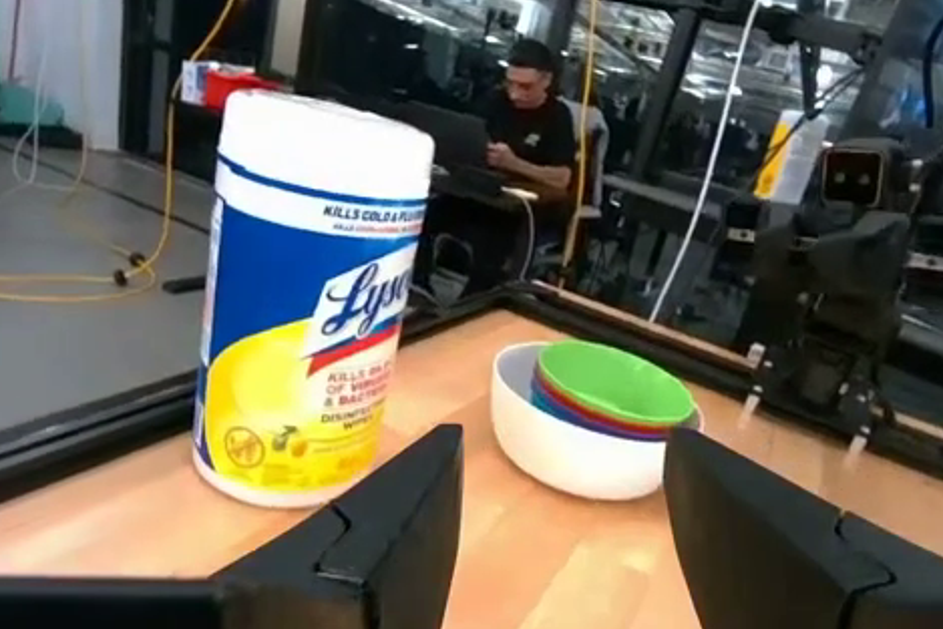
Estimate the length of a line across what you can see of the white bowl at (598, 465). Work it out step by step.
Actual size ≈ 12.6 cm
Edges: (493, 373), (640, 495)
Size in the image = √((640 − 493)² + (495 − 373)²) = 191 px
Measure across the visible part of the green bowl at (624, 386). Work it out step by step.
Actual size ≈ 11.3 cm
Edges: (539, 356), (691, 413)
Size in the image = √((691 − 539)² + (413 − 356)²) = 162 px
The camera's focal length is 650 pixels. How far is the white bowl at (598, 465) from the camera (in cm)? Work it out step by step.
Distance = focal length × actual size ÷ size in the image = 650 × 12.6 ÷ 191 = 42.9 cm
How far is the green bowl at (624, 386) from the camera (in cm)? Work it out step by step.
Distance = focal length × actual size ÷ size in the image = 650 × 11.3 ÷ 162 = 45.3 cm
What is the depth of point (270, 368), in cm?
31.6
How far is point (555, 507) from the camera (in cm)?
41.7
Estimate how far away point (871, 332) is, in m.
0.63
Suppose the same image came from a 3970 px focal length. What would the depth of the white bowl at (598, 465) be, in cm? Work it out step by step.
Distance = focal length × actual size ÷ size in the image = 3970 × 12.6 ÷ 191 = 261.9 cm
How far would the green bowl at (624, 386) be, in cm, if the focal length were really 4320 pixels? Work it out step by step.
Distance = focal length × actual size ÷ size in the image = 4320 × 11.3 ÷ 162 = 301.3 cm
